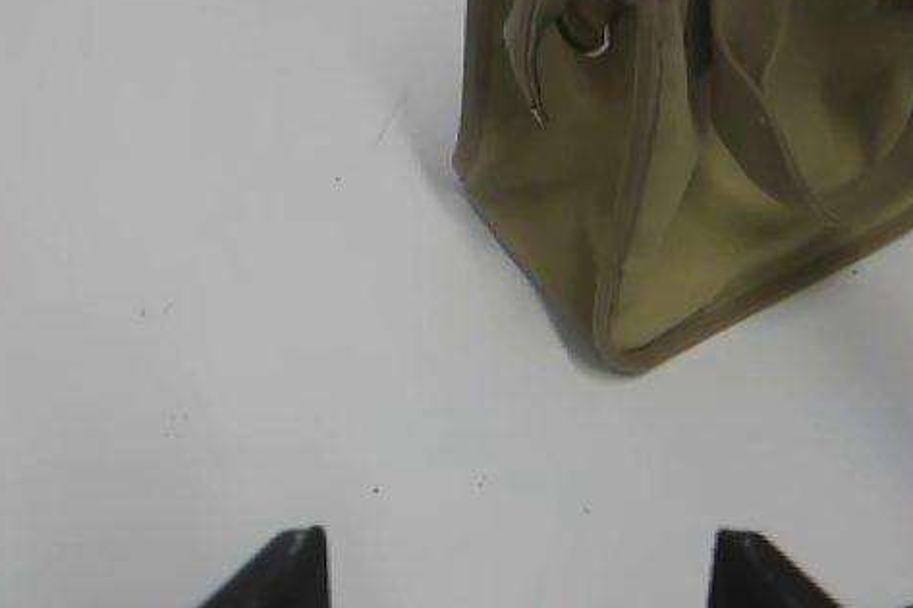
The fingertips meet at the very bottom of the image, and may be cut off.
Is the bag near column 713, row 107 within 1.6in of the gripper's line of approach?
no
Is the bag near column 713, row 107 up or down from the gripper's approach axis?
up
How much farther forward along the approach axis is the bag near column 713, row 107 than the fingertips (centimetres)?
approximately 26.1cm
